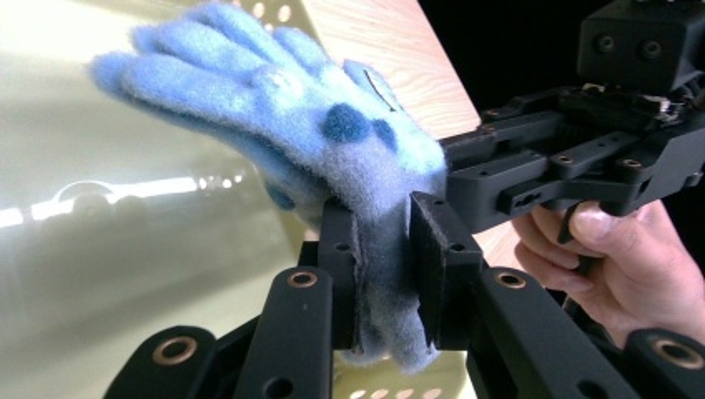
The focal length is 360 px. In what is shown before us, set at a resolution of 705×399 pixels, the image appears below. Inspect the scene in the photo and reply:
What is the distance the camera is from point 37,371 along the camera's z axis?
0.428 ft

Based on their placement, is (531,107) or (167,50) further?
(531,107)

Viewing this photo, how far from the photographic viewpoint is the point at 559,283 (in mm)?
201

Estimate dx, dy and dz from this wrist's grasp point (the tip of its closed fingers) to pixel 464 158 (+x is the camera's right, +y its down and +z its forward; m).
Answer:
(0.038, -0.025, 0.039)

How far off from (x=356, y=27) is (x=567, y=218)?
1.189ft

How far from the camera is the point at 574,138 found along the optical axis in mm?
172

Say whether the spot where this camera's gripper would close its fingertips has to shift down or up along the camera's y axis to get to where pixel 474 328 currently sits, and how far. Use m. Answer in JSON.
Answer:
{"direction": "down", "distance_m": 0.018}

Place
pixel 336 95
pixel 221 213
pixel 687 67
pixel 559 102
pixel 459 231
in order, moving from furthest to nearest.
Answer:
pixel 221 213, pixel 559 102, pixel 687 67, pixel 336 95, pixel 459 231

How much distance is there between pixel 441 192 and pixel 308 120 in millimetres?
57

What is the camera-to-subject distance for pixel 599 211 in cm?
14.7

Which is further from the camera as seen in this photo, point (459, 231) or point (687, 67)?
point (687, 67)

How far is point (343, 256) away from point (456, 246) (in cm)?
2.3

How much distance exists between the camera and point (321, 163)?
0.297 ft

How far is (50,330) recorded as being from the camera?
13.7cm

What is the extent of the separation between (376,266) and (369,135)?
0.035 m

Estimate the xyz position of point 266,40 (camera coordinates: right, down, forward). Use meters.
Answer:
(-0.024, -0.044, 0.099)

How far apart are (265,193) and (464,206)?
0.142 metres

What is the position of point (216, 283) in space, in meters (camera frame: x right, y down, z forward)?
(-0.071, 0.044, 0.189)

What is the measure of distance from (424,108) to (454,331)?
0.442m

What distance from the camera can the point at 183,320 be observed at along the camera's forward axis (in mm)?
171

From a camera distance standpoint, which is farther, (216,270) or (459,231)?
(216,270)

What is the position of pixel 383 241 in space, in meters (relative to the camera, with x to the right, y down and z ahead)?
(0.008, 0.011, 0.092)

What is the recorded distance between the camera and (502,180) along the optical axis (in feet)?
0.424

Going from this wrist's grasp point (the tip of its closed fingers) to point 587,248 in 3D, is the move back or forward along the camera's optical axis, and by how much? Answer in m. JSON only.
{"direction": "forward", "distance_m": 0.049}

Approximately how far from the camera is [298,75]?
0.323 feet

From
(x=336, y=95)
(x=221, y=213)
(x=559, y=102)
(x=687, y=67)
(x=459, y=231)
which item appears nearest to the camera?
(x=459, y=231)

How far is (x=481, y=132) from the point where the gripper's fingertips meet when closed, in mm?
79
